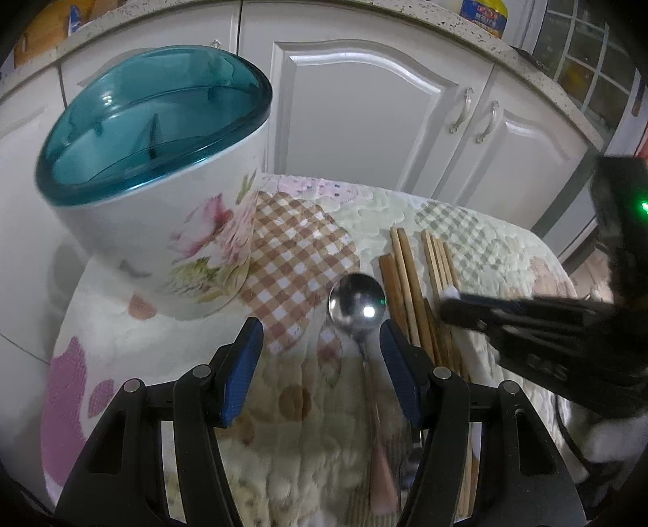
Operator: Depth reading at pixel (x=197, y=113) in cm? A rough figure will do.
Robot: about 12 centimeters
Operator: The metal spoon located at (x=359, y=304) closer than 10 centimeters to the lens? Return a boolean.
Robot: false
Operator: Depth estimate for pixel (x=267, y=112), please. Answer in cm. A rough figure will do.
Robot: about 9 centimeters
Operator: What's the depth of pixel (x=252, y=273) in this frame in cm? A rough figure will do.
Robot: about 17 centimeters
